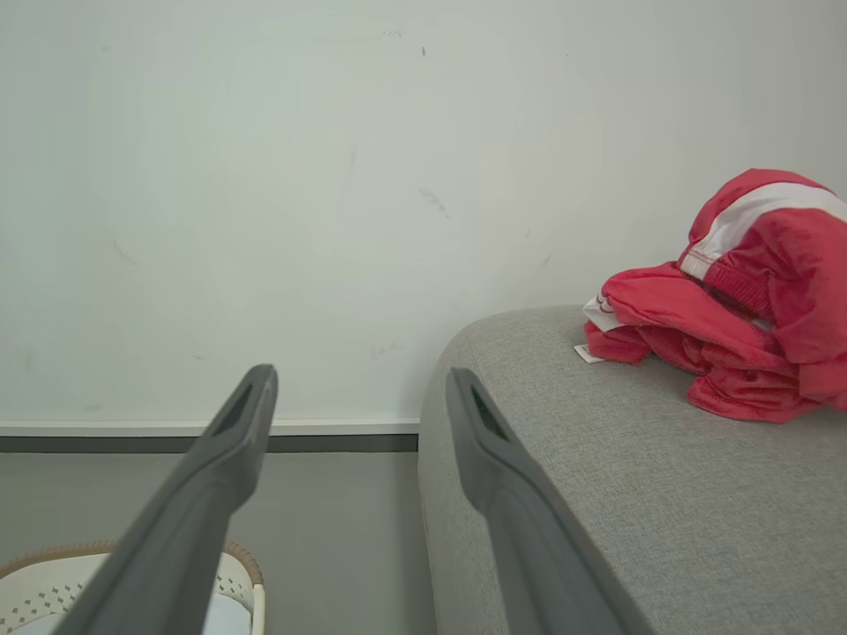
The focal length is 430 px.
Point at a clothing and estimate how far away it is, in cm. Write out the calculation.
Pixel: (765, 300)
Opposite edges: (717, 415), (815, 181)
Size in the image = sqrt((815 - 717)**2 + (415 - 181)**2) = 254 px
True size ~ 17.1 cm
Distance = focal length * true size / size in the image = 430 * 17.1 / 254 = 28.9 cm
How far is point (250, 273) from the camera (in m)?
0.610
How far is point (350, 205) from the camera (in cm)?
56.0
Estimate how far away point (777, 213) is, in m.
0.263
